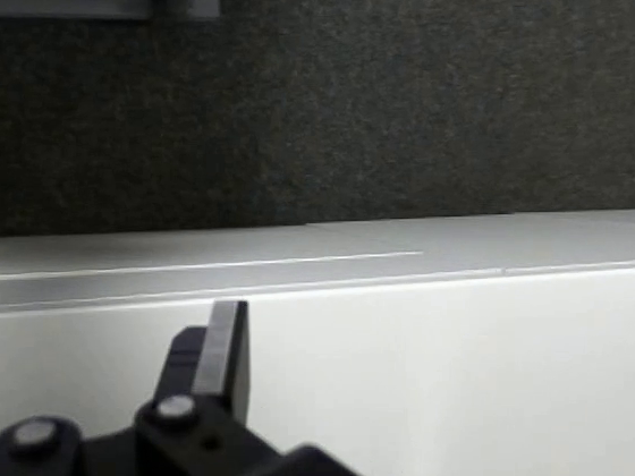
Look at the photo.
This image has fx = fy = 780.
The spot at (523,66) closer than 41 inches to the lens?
No
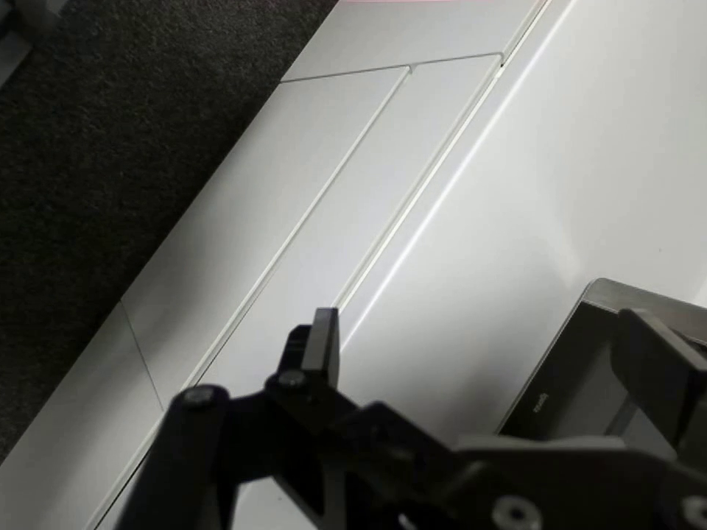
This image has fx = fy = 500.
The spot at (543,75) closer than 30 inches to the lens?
Yes
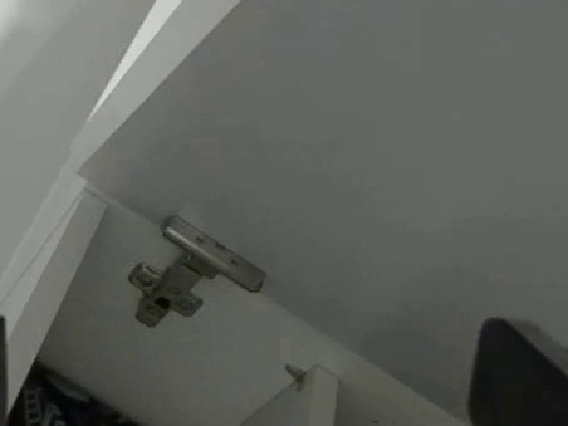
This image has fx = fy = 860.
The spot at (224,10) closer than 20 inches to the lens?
Yes
